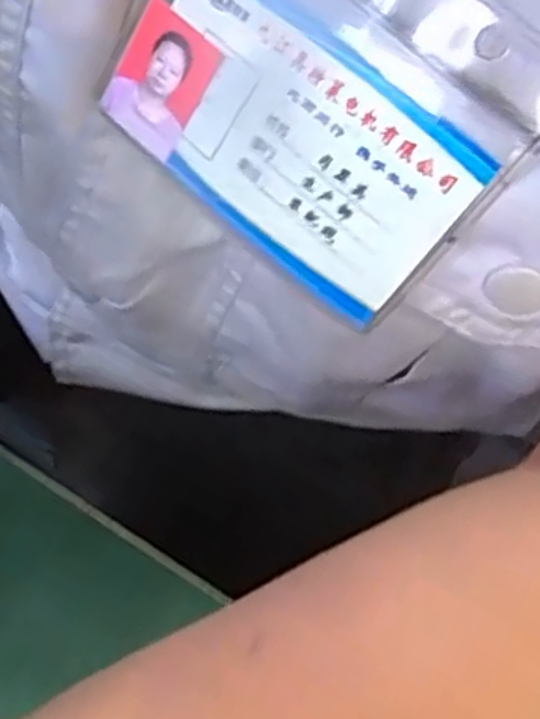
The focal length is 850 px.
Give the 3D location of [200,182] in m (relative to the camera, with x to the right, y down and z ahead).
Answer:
(-0.018, -0.046, 0.215)

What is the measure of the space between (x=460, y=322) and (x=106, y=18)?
4.58 inches

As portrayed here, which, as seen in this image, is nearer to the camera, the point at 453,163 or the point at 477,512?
the point at 453,163

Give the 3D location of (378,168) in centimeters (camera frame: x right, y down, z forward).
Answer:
(2.4, -4.3, 19.1)

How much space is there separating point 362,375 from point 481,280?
80mm

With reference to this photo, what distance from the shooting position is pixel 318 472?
0.541m

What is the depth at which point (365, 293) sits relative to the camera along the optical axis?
208mm

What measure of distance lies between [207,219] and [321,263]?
0.059 metres

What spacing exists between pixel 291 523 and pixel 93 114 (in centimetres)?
35.3

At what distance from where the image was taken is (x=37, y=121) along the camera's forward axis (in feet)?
0.787

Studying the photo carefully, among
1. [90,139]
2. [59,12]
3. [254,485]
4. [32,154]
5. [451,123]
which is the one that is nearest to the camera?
[451,123]

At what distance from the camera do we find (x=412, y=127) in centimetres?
18.5

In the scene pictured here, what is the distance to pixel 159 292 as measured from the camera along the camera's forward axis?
0.289 m

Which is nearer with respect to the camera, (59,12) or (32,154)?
(59,12)

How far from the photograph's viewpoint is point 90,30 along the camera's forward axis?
0.208 meters

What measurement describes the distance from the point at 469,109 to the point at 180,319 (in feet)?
0.487

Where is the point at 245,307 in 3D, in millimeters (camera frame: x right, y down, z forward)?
(-8, -17, 278)

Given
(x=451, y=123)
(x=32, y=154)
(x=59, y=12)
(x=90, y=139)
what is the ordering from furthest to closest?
(x=32, y=154)
(x=90, y=139)
(x=59, y=12)
(x=451, y=123)

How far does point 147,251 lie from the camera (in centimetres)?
26.8

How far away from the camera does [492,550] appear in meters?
0.213

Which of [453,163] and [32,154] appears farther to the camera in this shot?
[32,154]

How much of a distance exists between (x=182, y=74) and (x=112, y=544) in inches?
7.59

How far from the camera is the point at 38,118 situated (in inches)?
9.36
